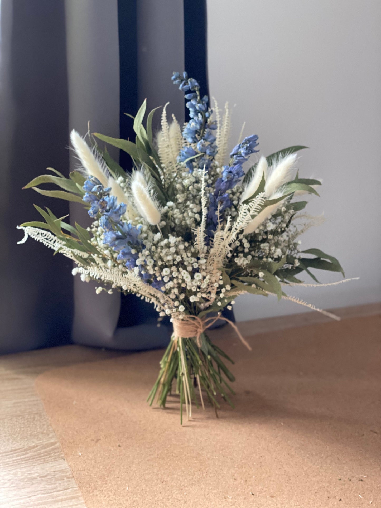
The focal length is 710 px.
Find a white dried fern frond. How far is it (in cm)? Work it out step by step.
Pixel: (167, 144)
Endpoints: (166, 102), (169, 172)
Size in the image = sqrt((169 - 166)**2 + (172 - 102)**2) = 70 px
True size ~ 8.2 cm
Depth = focal length * true size / size in the image = 710 * 8.2 / 70 = 83.2 cm
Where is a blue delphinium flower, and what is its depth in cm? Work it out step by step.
Pixel: (115, 225)
Endpoints: (88, 178), (158, 288)
Size in the image = sqrt((158 - 88)**2 + (288 - 178)**2) = 130 px
True size ~ 13.7 cm
Depth = focal length * true size / size in the image = 710 * 13.7 / 130 = 74.8 cm
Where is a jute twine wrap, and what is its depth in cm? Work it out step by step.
Pixel: (200, 327)
Endpoints: (173, 325), (239, 330)
Size in the image = sqrt((239 - 173)**2 + (330 - 325)**2) = 66 px
True size ~ 7.8 cm
Depth = focal length * true size / size in the image = 710 * 7.8 / 66 = 83.9 cm
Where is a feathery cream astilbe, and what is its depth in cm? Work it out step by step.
Pixel: (203, 218)
Endpoints: (200, 255), (204, 167)
Size in the image = sqrt((204 - 200)**2 + (255 - 167)**2) = 88 px
True size ~ 9.5 cm
Depth = focal length * true size / size in the image = 710 * 9.5 / 88 = 76.6 cm
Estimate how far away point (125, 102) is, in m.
1.01
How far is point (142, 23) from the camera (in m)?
0.99
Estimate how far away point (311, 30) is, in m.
1.13
